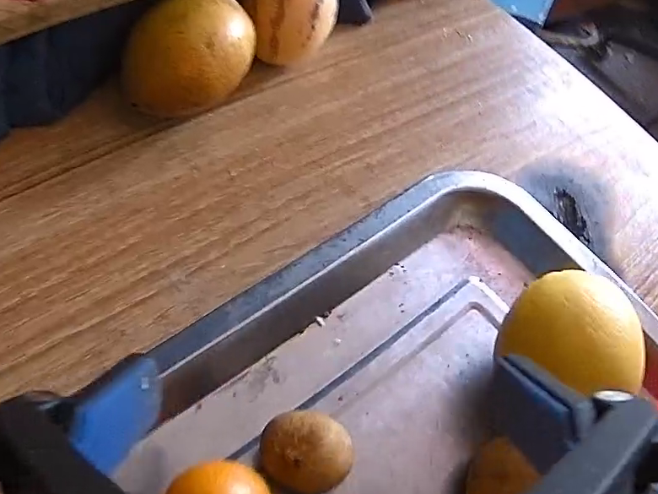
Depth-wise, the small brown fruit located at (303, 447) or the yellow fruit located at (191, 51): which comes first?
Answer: the small brown fruit
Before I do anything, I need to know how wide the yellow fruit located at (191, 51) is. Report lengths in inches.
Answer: about 2.5 in
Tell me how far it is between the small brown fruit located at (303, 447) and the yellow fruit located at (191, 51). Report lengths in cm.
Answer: about 16.3 cm
